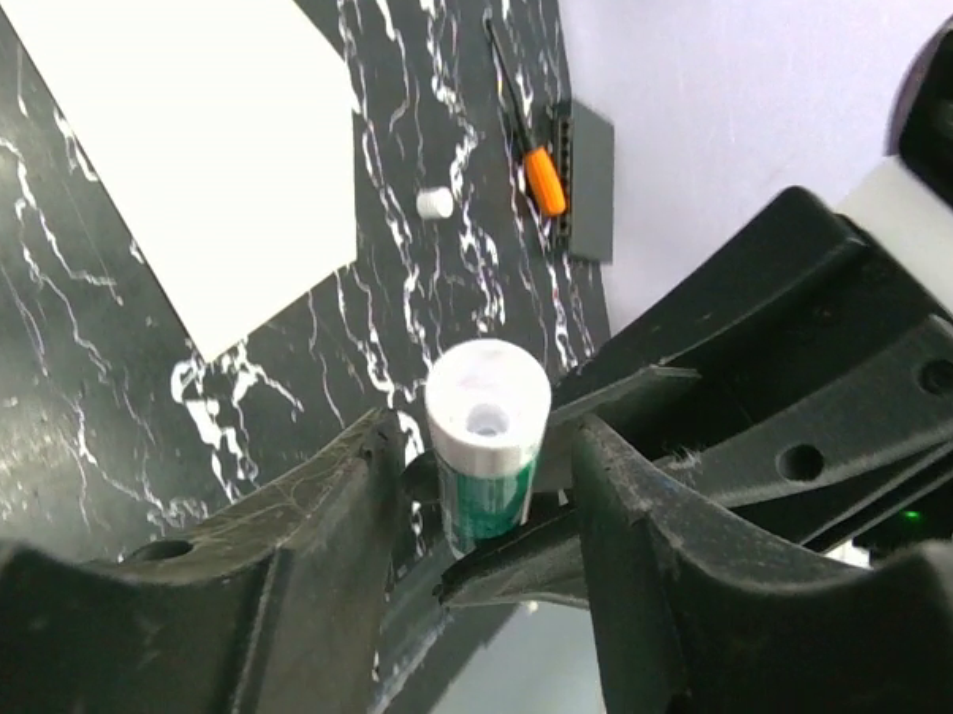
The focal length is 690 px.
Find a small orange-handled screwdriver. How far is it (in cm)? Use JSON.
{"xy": [542, 174], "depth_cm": 65.1}
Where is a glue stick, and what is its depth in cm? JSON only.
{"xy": [489, 393], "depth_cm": 11.2}
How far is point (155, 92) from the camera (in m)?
0.349
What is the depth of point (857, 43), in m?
0.633
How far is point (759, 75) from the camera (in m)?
0.683
